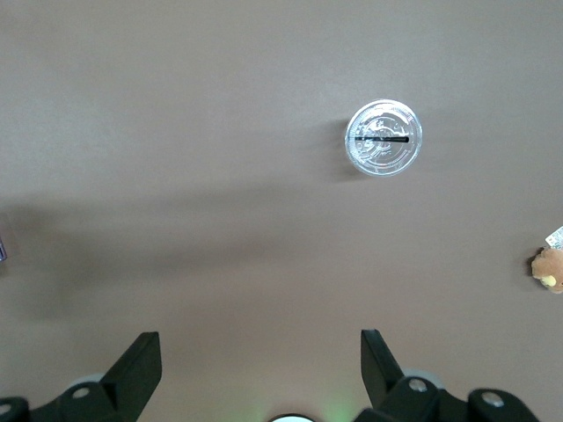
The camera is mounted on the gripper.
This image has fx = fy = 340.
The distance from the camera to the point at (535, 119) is 547 mm.
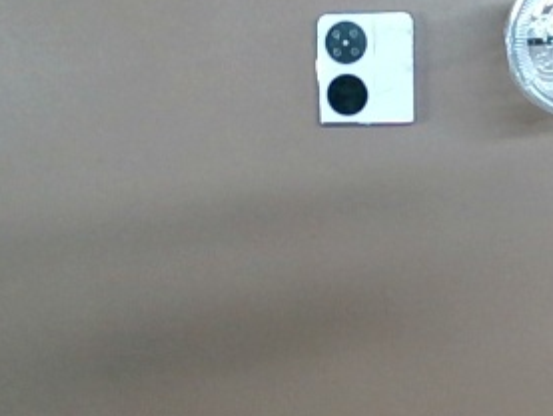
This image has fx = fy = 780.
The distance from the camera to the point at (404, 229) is 619 mm.
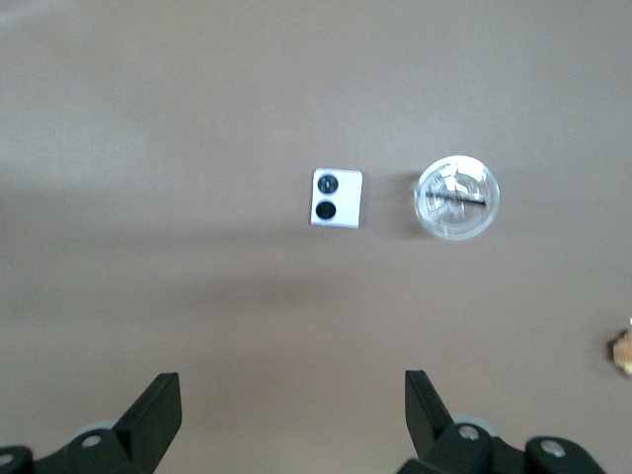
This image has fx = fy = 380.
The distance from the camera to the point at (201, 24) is 569 mm.
